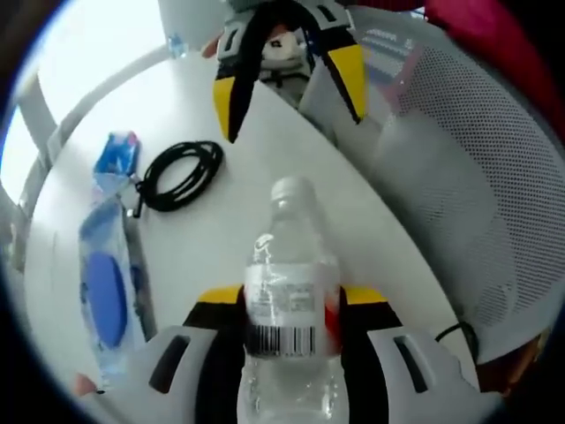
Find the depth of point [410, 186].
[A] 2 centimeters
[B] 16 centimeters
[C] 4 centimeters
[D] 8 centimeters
B
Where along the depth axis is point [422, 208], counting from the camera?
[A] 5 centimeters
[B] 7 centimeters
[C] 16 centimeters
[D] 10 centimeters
C
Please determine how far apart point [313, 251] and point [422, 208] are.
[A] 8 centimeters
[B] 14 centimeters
B
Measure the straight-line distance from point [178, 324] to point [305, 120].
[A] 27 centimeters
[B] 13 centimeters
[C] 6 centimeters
A
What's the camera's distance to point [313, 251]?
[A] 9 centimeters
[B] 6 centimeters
A
